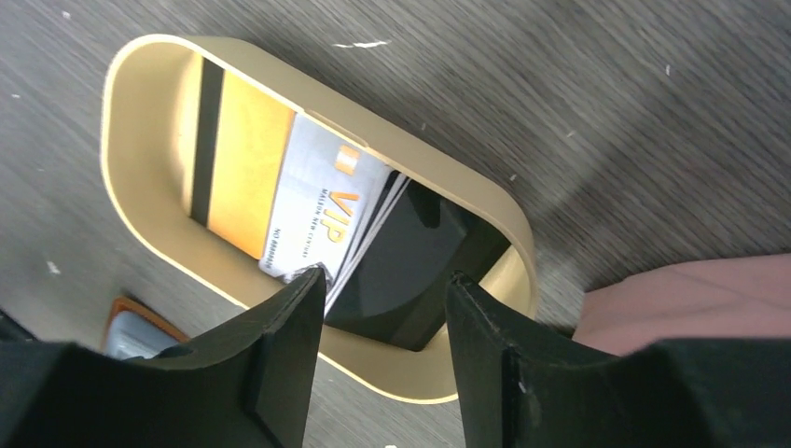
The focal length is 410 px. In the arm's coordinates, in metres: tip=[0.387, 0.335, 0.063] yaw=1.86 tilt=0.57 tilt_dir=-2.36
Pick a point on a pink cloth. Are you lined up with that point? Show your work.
Pink cloth: pixel (717, 298)
Where the gripper would land: (403, 246)
Error right in the image ≈ 0.116 m
Error up in the image ≈ -0.001 m
Image right, in the arm's axes = (cos(yaw), sin(yaw)) = (cos(1.86), sin(1.86)) = (-0.285, 0.958)
Image up, in the arm's axes = (-sin(yaw), cos(yaw)) = (-0.958, -0.285)
Move = error right · image right + error up · image up = 0.116 · (-0.285, 0.958) + (-0.001) · (-0.958, -0.285) = (-0.032, 0.111) m
Target = tip + move = (0.387, 0.335) + (-0.032, 0.111) = (0.355, 0.446) m
Distance to move = √((-0.032)² + 0.111²) = 0.116 m
Lined up (within 0.02 m)? 0.116 ≥ 0.02, so no
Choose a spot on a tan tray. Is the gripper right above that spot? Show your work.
Tan tray: pixel (149, 88)
Where the gripper would land: (403, 246)
Error right in the image ≈ -0.107 m
Error up in the image ≈ 0.065 m
Image right, in the arm's axes = (cos(yaw), sin(yaw)) = (cos(1.86), sin(1.86)) = (-0.285, 0.958)
Image up, in the arm's axes = (-sin(yaw), cos(yaw)) = (-0.958, -0.285)
Move = error right · image right + error up · image up = -0.107 · (-0.285, 0.958) + 0.065 · (-0.958, -0.285) = (-0.032, -0.121) m
Target = tip + move = (0.387, 0.335) + (-0.032, -0.121) = (0.355, 0.214) m
Distance to move = √((-0.032)² + (-0.121)²) = 0.125 m
Lined up (within 0.02 m)? 0.125 ≥ 0.02, so no
